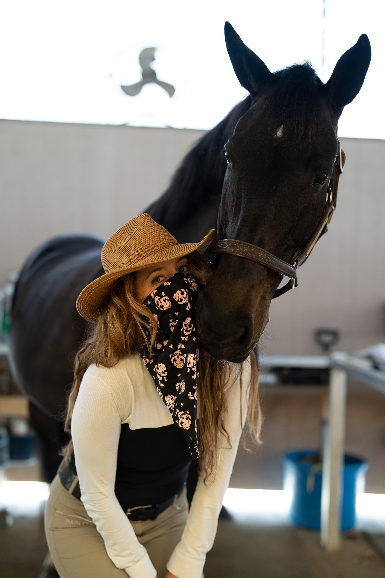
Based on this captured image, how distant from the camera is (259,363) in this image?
962 millimetres

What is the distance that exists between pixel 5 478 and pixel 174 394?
2.45 metres

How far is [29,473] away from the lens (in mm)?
2705

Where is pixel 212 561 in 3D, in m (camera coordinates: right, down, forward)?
(0.08, 1.17, 1.84)

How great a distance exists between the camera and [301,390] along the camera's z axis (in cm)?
279

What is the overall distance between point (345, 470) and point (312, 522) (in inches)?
12.4

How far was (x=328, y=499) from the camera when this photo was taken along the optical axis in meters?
1.87

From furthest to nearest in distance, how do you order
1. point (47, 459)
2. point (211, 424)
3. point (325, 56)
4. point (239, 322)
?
point (325, 56), point (47, 459), point (211, 424), point (239, 322)

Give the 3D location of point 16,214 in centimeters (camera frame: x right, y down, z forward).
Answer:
(-112, -47, 271)

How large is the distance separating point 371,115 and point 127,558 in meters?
2.85

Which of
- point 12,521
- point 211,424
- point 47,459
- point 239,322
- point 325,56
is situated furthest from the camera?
point 325,56

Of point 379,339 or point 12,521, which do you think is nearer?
point 12,521

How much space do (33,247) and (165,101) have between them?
1252mm

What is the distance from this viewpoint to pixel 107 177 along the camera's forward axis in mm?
2736

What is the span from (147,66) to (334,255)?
5.32 feet

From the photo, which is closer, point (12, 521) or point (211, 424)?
point (211, 424)

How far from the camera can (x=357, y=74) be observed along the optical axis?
0.80 meters

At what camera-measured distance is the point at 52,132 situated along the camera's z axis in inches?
107

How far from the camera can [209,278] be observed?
2.48ft

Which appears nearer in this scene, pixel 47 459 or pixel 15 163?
pixel 47 459

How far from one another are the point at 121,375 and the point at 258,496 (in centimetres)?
221

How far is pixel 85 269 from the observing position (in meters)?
1.39

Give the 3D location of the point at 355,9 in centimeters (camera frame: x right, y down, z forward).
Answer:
(102, -176, 269)
